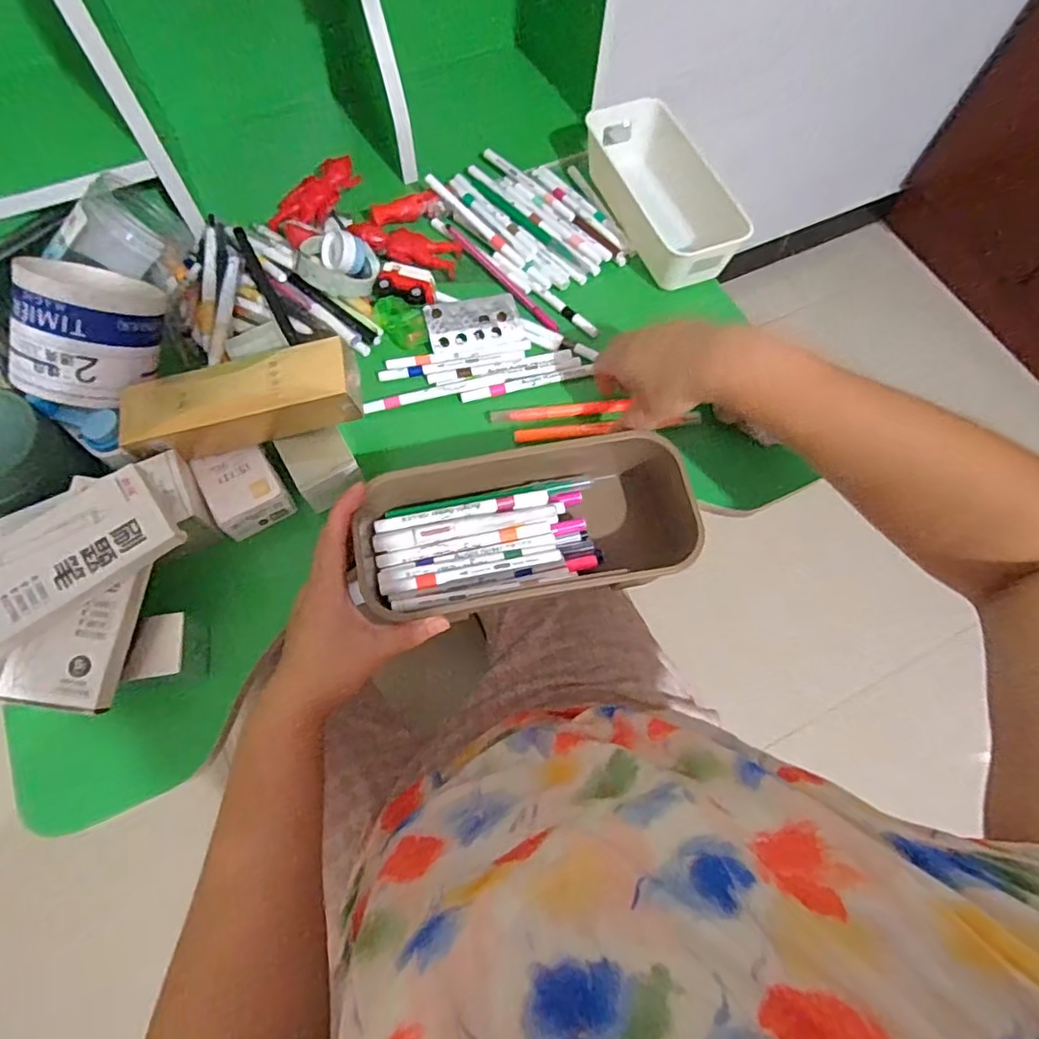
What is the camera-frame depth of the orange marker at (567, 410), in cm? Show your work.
Edge pixels: (488, 418), (629, 406)
Physical size across the view ~ 12.5 cm
Apparent size = sqrt((629 - 488)**2 + (418 - 406)**2) = 142 px
Focal length ~ 600 px
Distance from the camera = focal length * physical size / apparent size = 600 * 12.5 / 142 = 52.8 cm
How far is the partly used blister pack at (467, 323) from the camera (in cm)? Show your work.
Edge pixels: (427, 331), (519, 318)
Physical size across the view ~ 8.8 cm
Apparent size = sqrt((519 - 427)**2 + (331 - 318)**2) = 93 px
Distance from the camera = focal length * physical size / apparent size = 600 * 8.8 / 93 = 56.8 cm
